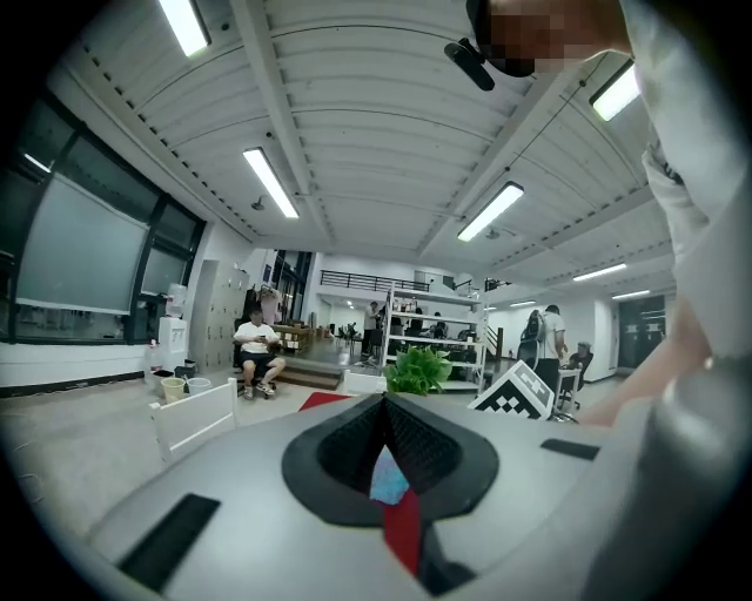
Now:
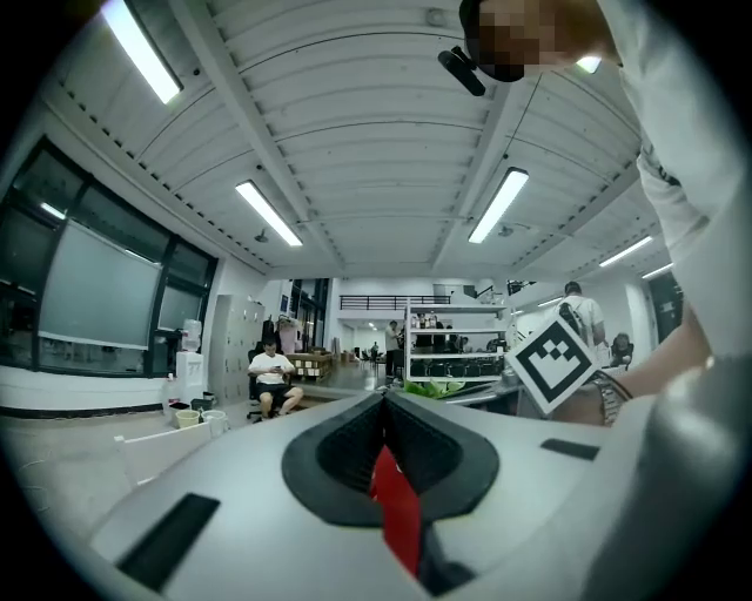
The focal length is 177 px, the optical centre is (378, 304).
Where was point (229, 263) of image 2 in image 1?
[218, 227]
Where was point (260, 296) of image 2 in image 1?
[245, 264]
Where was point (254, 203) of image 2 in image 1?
[258, 170]
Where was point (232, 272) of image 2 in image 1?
[219, 237]
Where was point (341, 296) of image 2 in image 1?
[322, 271]
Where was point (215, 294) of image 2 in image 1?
[201, 258]
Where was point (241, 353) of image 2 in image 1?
[224, 321]
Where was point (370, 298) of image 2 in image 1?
[351, 276]
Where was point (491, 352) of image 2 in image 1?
[461, 341]
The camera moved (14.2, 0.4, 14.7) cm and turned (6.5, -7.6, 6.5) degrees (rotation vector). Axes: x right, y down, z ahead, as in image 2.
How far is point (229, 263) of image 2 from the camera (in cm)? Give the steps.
Match in image 1: (218, 227)
Lens distortion: too large to triangulate
Depth ≈ 274.2 cm
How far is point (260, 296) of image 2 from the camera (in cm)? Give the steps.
Match in image 1: (245, 264)
Lens distortion: too large to triangulate
Depth ≈ 364.4 cm
